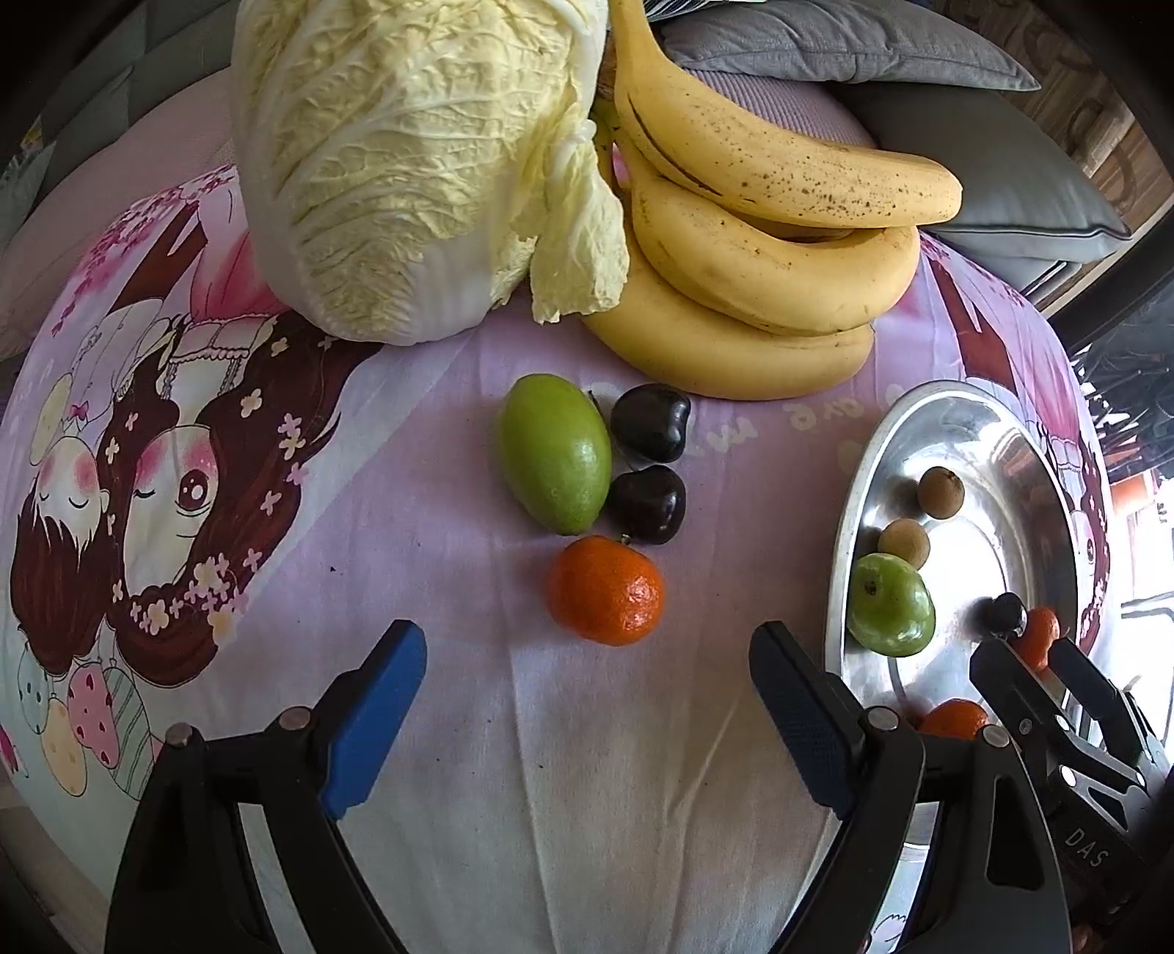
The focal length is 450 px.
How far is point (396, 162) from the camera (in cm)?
6.9
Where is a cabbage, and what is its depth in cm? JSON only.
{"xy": [417, 157], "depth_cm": 7.0}
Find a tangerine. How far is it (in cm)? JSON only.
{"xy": [605, 591], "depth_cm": 13.0}
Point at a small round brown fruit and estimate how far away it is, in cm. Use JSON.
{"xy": [939, 488], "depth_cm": 16.3}
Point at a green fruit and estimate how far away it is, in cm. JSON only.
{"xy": [552, 435], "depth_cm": 13.8}
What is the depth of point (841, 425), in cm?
18.6
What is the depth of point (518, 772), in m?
0.139
